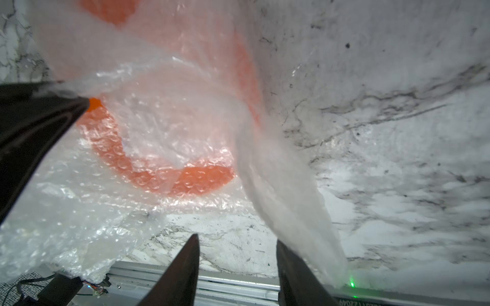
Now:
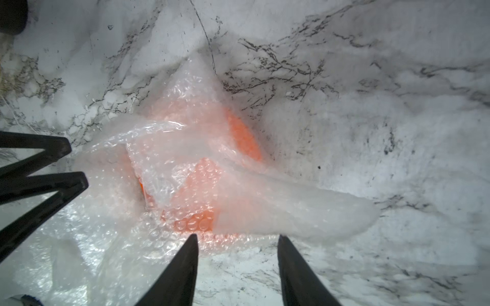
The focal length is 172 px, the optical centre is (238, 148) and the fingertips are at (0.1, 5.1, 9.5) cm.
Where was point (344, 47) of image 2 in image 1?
out of view
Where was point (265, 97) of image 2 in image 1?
out of view
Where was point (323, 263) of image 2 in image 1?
[348, 185]
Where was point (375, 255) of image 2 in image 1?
[421, 164]
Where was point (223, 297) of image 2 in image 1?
[232, 237]
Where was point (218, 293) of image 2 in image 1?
[226, 233]
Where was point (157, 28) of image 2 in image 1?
out of view
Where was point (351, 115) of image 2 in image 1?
out of view
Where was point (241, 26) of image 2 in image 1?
out of view
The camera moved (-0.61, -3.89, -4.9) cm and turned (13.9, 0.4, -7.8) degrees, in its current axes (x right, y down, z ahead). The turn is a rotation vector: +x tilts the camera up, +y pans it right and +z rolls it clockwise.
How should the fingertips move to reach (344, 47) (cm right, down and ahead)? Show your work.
Same point in image 1: out of view, so can't triangulate
Depth by eye: about 14.1 cm
Right of the camera: about 8.7 cm
Down from the camera: about -7.8 cm
Offset = (right, down, depth) - fingertips = (8.7, -7.8, 14.1) - (0.1, 5.1, 9.5) = (8.6, -12.9, 4.6) cm
Is that point where the fingertips would close? no
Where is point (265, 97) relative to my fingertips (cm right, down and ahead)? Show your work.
Same point in image 1: out of view, so can't triangulate
Depth by eye: about 16.7 cm
Right of the camera: about 2.6 cm
Down from the camera: about -4.6 cm
Offset = (right, down, depth) - fingertips = (2.6, -4.6, 16.7) - (0.1, 5.1, 9.5) = (2.5, -9.7, 7.2) cm
Is that point where the fingertips would close? no
